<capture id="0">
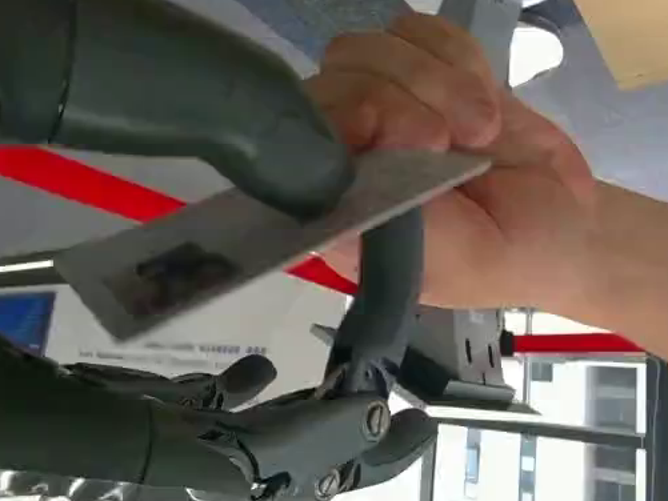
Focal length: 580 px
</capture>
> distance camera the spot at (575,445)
3.31 m.
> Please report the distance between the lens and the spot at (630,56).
It's 0.45 m away.
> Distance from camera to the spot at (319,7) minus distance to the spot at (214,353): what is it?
-1.92 m.
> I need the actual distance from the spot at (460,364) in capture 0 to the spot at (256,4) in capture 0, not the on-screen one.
Roughly 1.18 m in a straight line.
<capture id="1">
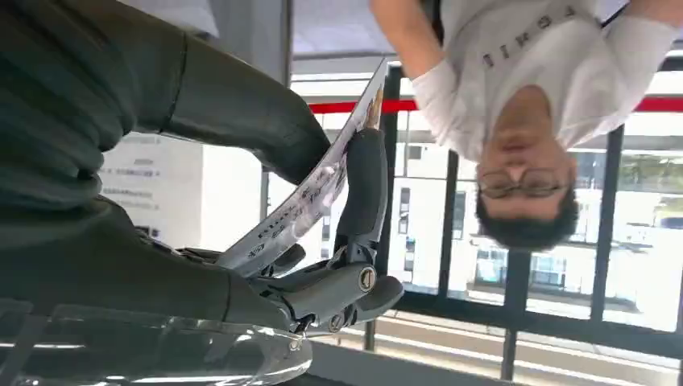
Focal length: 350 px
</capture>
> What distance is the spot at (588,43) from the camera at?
Looks like 0.68 m.
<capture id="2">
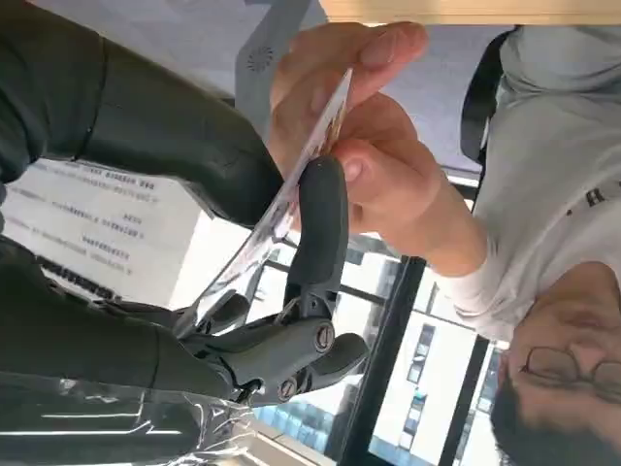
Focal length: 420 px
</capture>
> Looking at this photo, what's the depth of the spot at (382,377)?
Its depth is about 3.21 m.
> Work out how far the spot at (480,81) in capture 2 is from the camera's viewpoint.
It's 0.89 m away.
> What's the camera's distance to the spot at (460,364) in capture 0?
About 1.09 m from the camera.
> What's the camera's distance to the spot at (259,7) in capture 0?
It's roughly 1.69 m from the lens.
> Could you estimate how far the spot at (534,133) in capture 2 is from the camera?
0.76 m, roughly.
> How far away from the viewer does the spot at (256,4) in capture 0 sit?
That's 1.67 m.
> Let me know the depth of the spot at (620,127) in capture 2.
Roughly 0.68 m.
